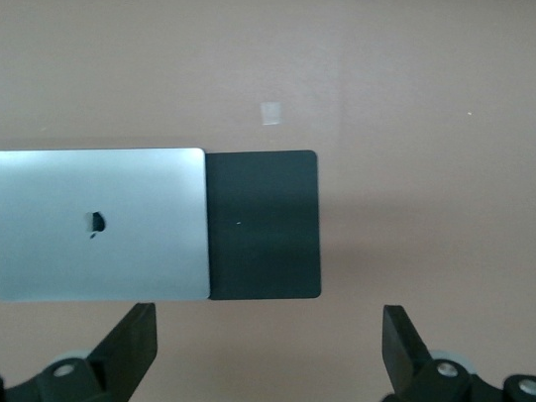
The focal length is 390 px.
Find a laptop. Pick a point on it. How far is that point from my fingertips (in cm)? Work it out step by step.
Where the fingertips would meet: pixel (270, 313), depth ~ 16.4 cm
Laptop: pixel (91, 224), depth ~ 52.0 cm
Forward = object depth - fingertip depth = 52.0 - 16.4 = 35.6 cm
Right of the fingertips ~ -26.6 cm
Down from the fingertips ~ 1.4 cm
Total distance = sqrt(forward**2 + right**2 + down**2) = sqrt(35.6**2 + (-26.6)**2 + 1.4**2) = 44.5 cm
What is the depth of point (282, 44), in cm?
50.8
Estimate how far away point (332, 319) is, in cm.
53.6
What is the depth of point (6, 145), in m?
0.53
